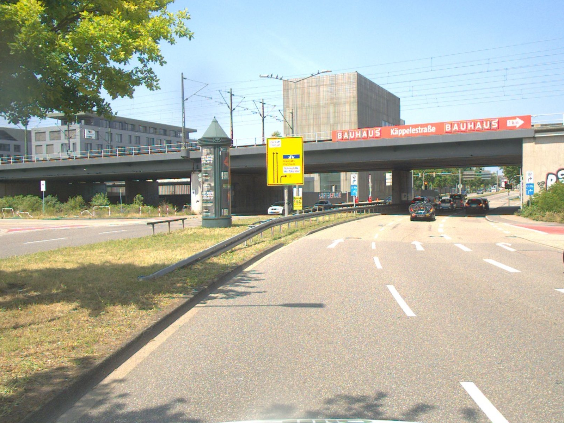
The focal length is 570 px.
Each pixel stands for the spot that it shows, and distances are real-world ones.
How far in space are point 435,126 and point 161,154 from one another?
32.3 meters

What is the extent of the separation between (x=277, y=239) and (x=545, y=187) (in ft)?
90.6

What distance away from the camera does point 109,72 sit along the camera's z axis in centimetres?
883

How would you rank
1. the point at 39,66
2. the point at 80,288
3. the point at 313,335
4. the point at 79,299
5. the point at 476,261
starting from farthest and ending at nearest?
the point at 476,261
the point at 80,288
the point at 79,299
the point at 39,66
the point at 313,335

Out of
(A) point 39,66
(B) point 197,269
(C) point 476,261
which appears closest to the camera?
(A) point 39,66

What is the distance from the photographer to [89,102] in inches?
416

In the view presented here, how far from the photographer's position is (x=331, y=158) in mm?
57378

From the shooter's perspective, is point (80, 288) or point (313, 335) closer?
point (313, 335)

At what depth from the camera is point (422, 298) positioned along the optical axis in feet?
30.8

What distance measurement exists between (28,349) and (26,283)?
17.0 feet

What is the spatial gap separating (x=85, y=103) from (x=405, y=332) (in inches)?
273

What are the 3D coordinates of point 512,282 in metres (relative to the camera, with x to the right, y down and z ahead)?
(4.67, 1.37, 11.42)

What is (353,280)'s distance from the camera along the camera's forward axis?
11.5 metres

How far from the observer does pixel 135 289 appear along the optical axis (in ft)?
29.9

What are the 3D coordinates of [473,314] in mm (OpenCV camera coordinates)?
(2711, 1397, 7993)

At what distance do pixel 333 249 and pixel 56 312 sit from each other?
12.6 metres

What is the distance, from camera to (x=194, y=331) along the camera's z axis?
6782 mm

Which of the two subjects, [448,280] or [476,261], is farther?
[476,261]

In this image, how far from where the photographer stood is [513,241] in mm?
23070

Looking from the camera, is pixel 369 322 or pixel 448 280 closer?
pixel 369 322

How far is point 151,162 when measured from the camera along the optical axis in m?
70.4

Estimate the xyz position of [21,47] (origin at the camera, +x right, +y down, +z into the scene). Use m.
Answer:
(-2.88, -1.73, 6.37)

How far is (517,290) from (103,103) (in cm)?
842
